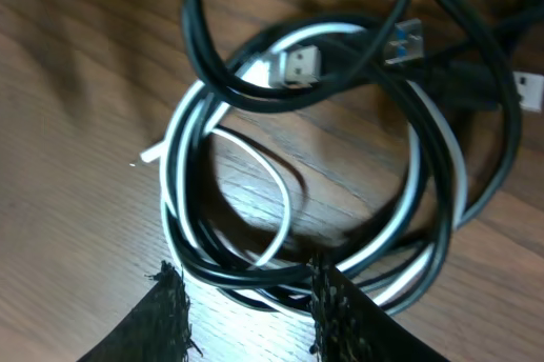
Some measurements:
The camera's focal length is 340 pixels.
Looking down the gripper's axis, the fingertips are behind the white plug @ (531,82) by 5.1 cm.
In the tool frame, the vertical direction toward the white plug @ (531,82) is up.
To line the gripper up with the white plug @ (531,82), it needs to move 10.3 cm right.
